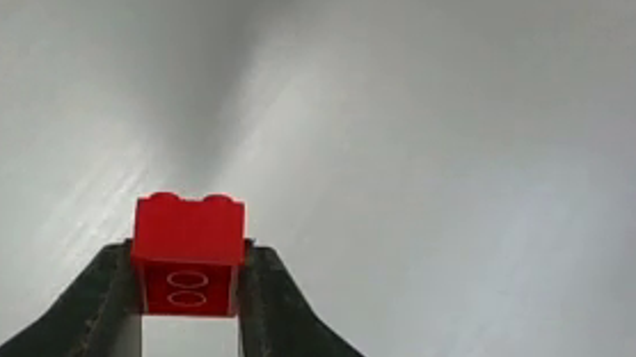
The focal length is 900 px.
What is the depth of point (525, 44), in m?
0.426
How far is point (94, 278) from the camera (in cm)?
12.6
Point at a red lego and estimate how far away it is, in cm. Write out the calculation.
Location: (188, 246)
Endpoints: (131, 254), (243, 254)
Size in pixels = 243 − 131 = 112 px
Physical size ≈ 1.7 cm
Depth = focal length × physical size ÷ size in pixels = 900 × 1.7 ÷ 112 = 13.7 cm
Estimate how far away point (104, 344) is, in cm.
9.9
